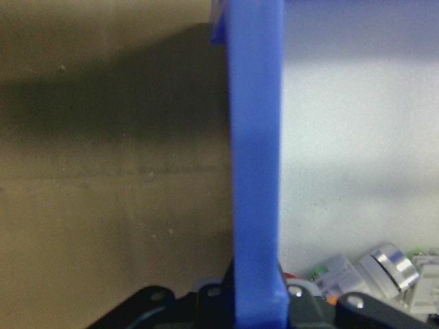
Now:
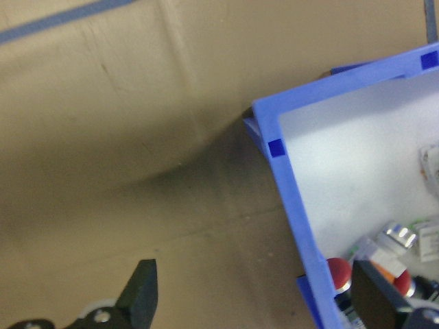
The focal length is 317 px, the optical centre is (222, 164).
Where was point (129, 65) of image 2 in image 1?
out of view
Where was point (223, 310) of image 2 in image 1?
[89, 292]
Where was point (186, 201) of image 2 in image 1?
[63, 127]
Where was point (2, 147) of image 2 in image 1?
out of view
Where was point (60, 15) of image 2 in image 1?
out of view
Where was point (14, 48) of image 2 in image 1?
out of view
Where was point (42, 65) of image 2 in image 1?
out of view
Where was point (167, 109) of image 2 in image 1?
out of view
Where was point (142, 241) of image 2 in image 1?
out of view
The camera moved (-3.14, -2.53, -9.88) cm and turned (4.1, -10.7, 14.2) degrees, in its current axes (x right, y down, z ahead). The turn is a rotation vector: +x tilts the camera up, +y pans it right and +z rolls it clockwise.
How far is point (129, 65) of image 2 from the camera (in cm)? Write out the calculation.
Match in image 1: out of view, so can't triangulate
Depth by eye ≈ 30.2 cm
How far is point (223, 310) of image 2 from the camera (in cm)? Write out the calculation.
Match in image 1: (89, 292)
Lens distortion: small
Without the rotation = (89, 292) rotated by (-4.1, 10.7, -14.2) degrees = (187, 333)
Shift in x = 187 - 223 = -36 px
Pixels from centre = 187 - 222 = -35 px
Depth = (focal length · move right - pixels from centre · move ahead) / shift = (317 · (-3.14) - (-35) · (-9.88)) / (-36) = (-995.38 - 345.8) / (-36) = -1341.18 / (-36) = 37.3 cm
